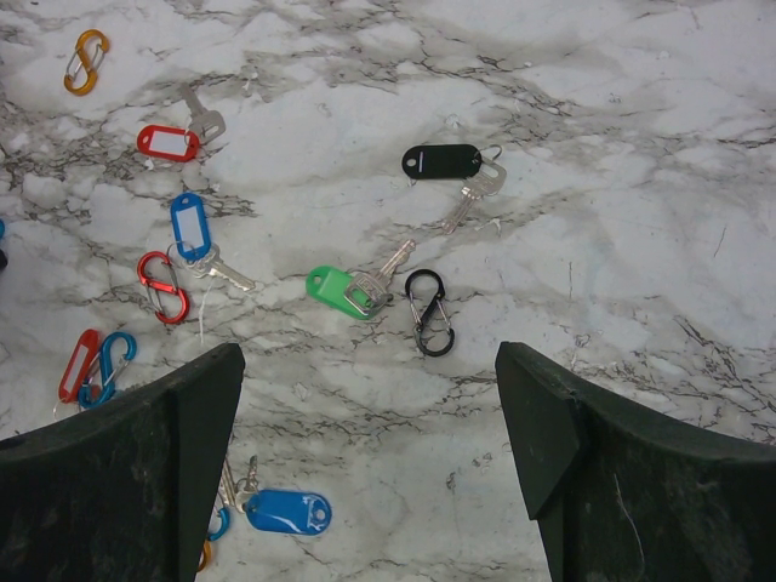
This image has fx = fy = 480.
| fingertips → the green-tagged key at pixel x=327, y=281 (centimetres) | 14.6 |
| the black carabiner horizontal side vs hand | right |
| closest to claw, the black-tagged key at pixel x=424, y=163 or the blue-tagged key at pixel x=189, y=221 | black-tagged key |
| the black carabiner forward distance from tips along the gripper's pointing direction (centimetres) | 8.2 |
